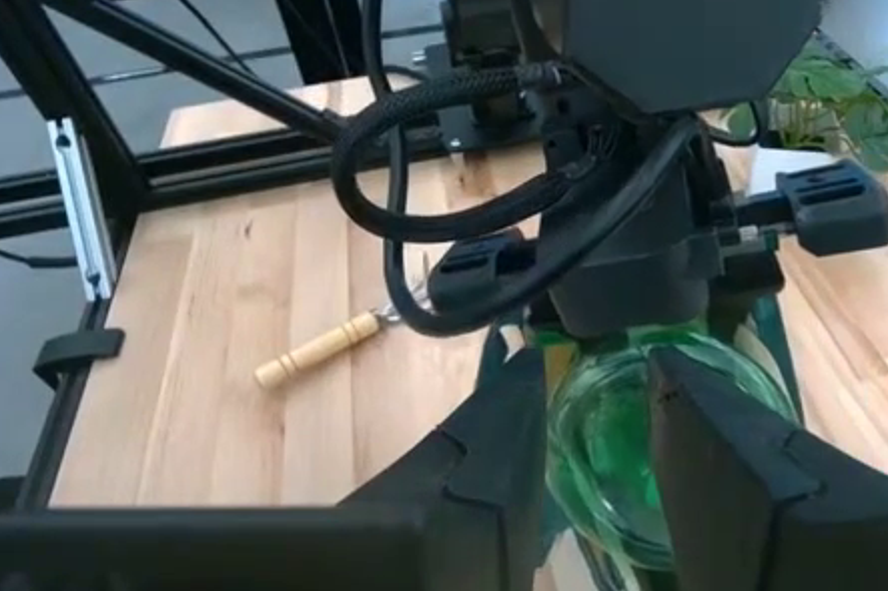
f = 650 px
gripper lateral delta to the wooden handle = 192 mm to the left.
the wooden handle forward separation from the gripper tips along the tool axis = 306 mm.
